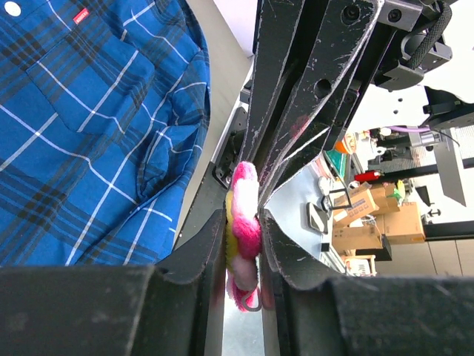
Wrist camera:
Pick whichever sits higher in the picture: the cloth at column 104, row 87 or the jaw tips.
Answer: The cloth at column 104, row 87 is higher in the picture.
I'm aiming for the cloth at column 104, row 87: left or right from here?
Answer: Going by the photo, left.
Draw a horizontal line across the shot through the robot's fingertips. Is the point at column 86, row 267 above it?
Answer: No.
